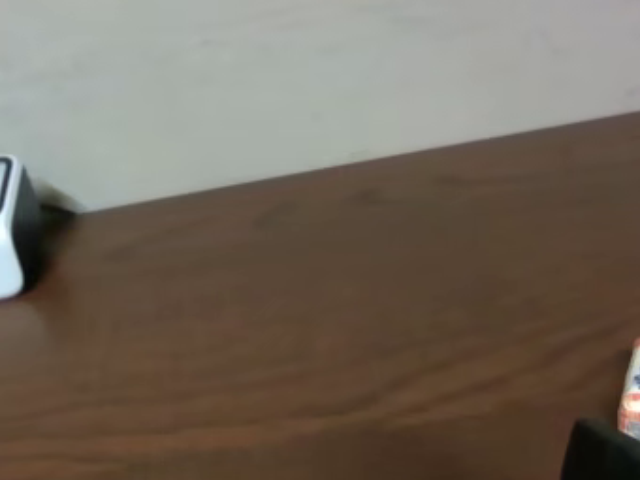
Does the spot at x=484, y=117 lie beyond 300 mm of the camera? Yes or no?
Yes
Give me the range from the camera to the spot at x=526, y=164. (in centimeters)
55.2 cm
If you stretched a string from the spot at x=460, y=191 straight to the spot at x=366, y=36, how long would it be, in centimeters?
16.0 cm
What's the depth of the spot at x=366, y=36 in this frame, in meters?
0.554 m
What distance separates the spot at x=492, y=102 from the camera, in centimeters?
59.6 cm
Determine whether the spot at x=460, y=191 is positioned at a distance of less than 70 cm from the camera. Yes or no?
Yes
